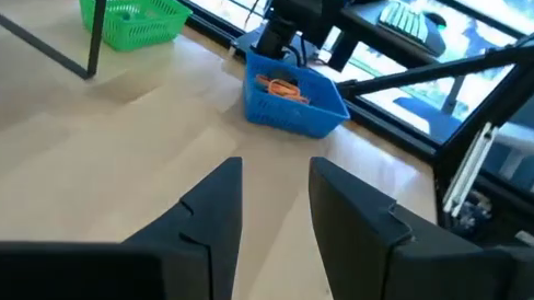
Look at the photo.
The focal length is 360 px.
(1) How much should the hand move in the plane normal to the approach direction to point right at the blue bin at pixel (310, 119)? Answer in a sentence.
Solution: The in-plane displacement from the gripper axis to the blue bin at pixel (310, 119) amounts to 86 mm right and 128 mm down.
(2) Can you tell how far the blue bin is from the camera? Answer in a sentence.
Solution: The camera sees the blue bin at a depth of 507 mm.
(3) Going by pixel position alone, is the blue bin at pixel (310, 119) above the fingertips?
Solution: Yes.
